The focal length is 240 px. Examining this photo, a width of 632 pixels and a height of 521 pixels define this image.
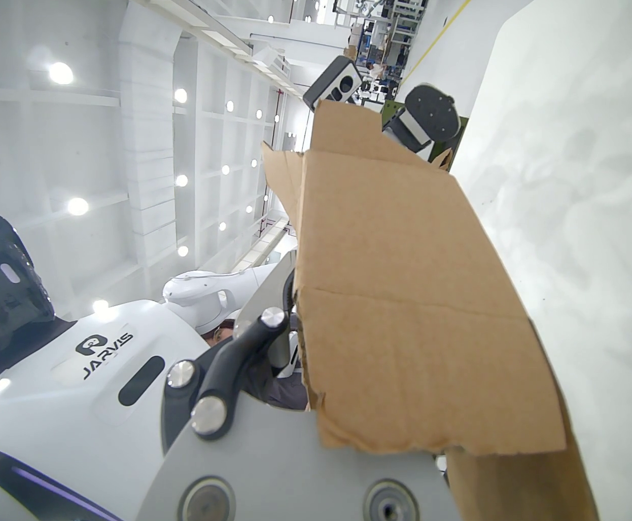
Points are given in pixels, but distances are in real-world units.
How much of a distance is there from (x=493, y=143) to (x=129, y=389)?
67.2 cm

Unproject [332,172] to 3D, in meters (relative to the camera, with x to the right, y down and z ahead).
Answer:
(0.006, -0.038, 0.101)

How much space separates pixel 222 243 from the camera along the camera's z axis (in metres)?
6.003

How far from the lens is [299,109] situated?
6.286 metres

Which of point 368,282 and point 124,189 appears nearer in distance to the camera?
point 368,282

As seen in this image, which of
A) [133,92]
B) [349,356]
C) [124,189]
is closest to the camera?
[349,356]

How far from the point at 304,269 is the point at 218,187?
5.908m

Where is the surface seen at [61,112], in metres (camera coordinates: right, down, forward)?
(-3.129, -1.809, 2.543)

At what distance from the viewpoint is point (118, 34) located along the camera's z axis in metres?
2.705

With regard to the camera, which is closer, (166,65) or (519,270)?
(519,270)

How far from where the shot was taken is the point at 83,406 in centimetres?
24.6

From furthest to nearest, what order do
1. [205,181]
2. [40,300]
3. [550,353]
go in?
1. [205,181]
2. [40,300]
3. [550,353]

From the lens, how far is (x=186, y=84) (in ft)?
12.616

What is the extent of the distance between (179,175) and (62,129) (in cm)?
185.5

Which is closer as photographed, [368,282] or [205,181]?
[368,282]

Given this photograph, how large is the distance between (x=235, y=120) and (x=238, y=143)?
48.6cm

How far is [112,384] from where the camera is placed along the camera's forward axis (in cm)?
27.3

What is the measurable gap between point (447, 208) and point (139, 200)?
4.729 m

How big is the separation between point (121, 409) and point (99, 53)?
4452 mm

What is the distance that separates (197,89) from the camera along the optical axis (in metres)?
3.917

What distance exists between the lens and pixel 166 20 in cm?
293.5

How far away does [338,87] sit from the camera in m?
0.271

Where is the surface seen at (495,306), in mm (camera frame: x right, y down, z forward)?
(55, 14, 74)
